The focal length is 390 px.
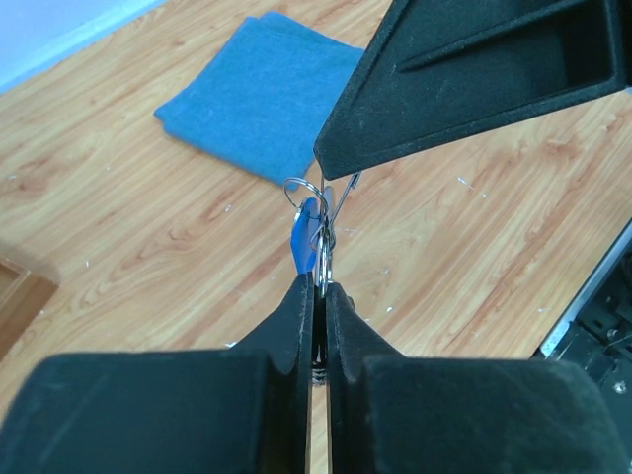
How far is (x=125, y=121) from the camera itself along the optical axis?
1.646ft

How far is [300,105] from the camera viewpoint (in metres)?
0.50

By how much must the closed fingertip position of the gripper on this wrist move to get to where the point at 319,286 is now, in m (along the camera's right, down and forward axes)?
(0.000, -0.003, -0.017)

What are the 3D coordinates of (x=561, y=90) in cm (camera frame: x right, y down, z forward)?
(6.4, -4.0, 10.2)

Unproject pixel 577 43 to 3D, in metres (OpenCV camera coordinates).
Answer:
(0.066, -0.051, 0.099)

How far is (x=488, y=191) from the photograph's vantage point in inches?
18.64

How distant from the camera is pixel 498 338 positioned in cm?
40.2

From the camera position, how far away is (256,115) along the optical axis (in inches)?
19.42

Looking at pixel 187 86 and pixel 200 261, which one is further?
pixel 187 86

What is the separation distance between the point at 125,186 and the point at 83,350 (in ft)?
0.63

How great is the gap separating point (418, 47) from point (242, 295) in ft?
1.14

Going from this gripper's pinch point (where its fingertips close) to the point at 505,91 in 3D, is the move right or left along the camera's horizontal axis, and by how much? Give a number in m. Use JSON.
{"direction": "right", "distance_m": 0.051}

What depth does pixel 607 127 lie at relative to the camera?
519 mm

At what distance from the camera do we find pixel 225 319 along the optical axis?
0.40 metres

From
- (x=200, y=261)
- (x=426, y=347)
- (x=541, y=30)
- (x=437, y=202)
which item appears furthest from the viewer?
(x=437, y=202)

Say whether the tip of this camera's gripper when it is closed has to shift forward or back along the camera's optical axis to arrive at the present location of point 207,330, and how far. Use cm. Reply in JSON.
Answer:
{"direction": "forward", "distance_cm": 24.9}

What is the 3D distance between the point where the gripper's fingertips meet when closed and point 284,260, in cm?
28.6

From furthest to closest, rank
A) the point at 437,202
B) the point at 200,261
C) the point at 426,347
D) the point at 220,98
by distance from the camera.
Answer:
1. the point at 220,98
2. the point at 437,202
3. the point at 200,261
4. the point at 426,347

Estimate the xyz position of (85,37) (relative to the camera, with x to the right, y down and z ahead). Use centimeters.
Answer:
(-34.9, -30.0, 56.2)

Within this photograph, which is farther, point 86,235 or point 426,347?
point 86,235

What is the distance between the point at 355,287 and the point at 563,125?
1.216ft

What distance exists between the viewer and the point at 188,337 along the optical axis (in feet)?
1.30

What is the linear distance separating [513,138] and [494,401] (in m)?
0.55

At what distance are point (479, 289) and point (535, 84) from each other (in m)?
0.35

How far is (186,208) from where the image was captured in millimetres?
454

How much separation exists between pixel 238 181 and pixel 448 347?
0.30 m

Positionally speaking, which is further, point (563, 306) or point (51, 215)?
point (51, 215)
